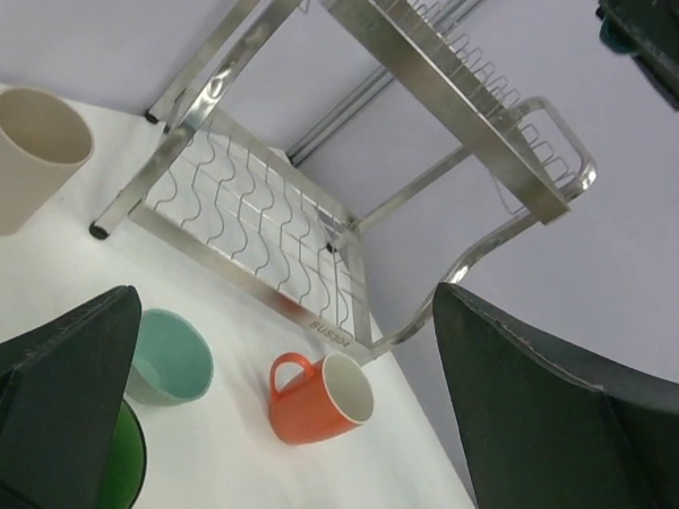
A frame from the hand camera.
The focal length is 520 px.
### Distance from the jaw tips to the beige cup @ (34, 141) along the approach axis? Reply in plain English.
In the gripper's forward direction, the gap from the tips to the beige cup @ (34, 141) measures 0.292 m.

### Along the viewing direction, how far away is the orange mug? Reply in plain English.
The depth of the orange mug is 0.527 m.

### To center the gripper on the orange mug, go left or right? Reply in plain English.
The orange mug lies to the gripper's right.

